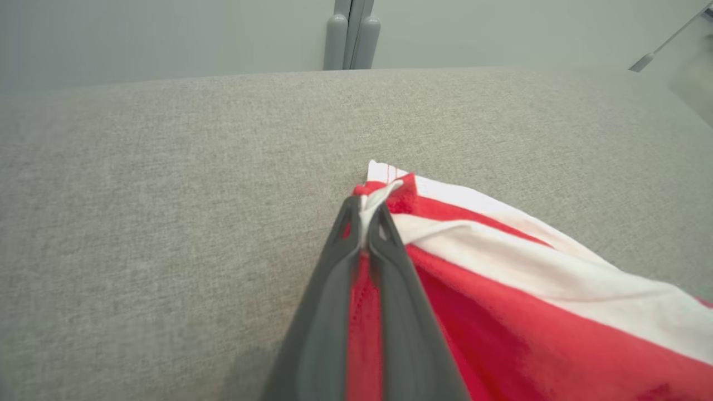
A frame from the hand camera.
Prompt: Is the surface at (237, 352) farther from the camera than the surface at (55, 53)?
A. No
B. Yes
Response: A.

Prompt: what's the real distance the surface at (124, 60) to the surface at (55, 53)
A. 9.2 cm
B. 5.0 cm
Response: A.

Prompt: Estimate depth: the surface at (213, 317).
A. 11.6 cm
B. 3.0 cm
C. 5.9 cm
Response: A.

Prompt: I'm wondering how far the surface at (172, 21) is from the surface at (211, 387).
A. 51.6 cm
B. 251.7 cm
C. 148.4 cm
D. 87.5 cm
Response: A.

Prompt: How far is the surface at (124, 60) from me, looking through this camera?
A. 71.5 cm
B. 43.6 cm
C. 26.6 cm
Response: B.

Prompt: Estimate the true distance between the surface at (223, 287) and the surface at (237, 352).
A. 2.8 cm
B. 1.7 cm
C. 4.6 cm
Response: A.

